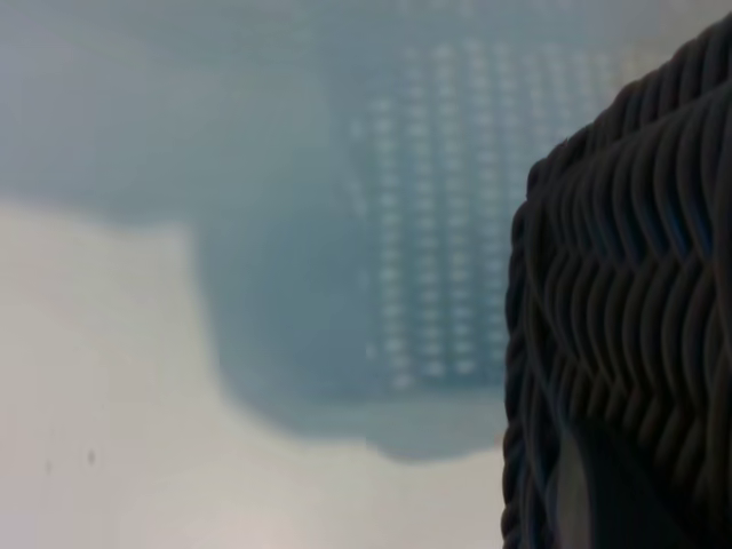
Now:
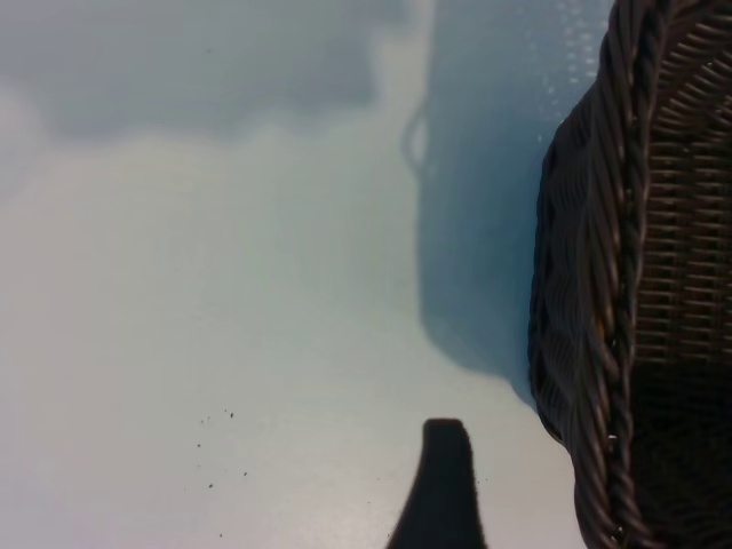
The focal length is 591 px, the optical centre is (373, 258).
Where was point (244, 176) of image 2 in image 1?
[173, 97]
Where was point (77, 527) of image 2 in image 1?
out of view
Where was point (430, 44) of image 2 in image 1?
out of view
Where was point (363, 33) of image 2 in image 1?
out of view
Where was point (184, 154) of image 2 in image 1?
[95, 62]
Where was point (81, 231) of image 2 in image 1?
out of view
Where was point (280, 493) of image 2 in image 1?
[202, 504]
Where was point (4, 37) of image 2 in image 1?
out of view
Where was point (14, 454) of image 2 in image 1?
out of view
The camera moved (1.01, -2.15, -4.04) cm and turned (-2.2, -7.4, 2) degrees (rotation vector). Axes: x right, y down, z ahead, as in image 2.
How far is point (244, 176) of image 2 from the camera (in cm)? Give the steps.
In image 1: (173, 97)
Lens distortion: small
Without the rotation = (173, 97) rotated by (2.2, 7.4, -2) degrees = (248, 84)
Parallax in y = 84 − 176 = -92 px
Pixels from centre = 84 − 258 = -174 px
Depth = (focal length × move down − pixels from centre × move ahead) ÷ parallax = (591 × (-2.15) − (-174) × (-4.04)) ÷ (-92) = (-1270.65 − 702.96) ÷ (-92) = -1973.61 ÷ (-92) = 21.5 cm
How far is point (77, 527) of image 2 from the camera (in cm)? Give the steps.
In image 1: out of view, so can't triangulate
Depth ≈ 21.4 cm
